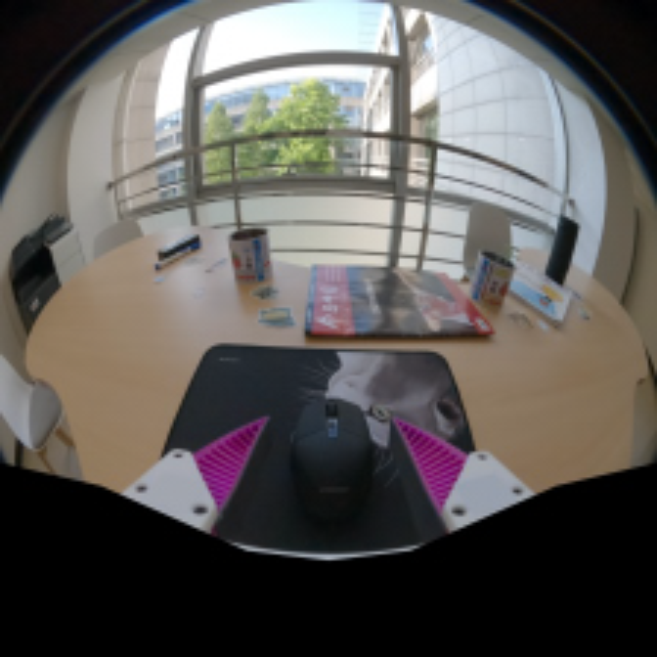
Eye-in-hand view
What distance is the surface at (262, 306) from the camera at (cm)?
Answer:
about 38.1 cm
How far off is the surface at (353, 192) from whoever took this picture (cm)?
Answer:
about 154.2 cm
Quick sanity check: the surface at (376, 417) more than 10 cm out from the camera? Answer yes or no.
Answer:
yes
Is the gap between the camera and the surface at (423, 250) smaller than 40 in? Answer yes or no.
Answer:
no
